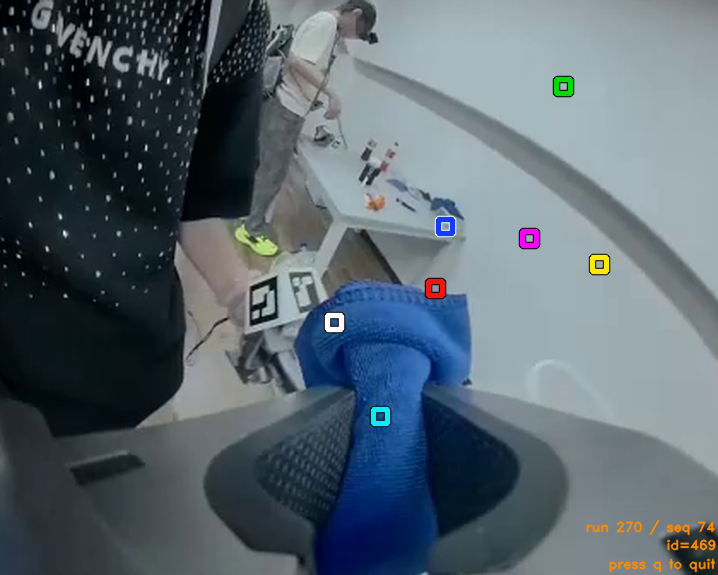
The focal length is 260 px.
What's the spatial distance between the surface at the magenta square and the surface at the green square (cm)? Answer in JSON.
{"estimate_cm": 93.0}

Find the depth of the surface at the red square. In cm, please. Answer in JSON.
{"estimate_cm": 188.6}

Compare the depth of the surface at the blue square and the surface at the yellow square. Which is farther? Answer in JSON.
{"estimate": "surface at the blue square"}

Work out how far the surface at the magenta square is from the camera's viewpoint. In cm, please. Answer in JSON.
{"estimate_cm": 131.5}

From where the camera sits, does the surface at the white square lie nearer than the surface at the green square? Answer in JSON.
{"estimate": true}

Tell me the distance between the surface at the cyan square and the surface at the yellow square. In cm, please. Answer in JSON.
{"estimate_cm": 155.5}

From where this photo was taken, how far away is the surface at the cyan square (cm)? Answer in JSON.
{"estimate_cm": 9.3}

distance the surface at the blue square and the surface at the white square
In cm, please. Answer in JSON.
{"estimate_cm": 161.1}

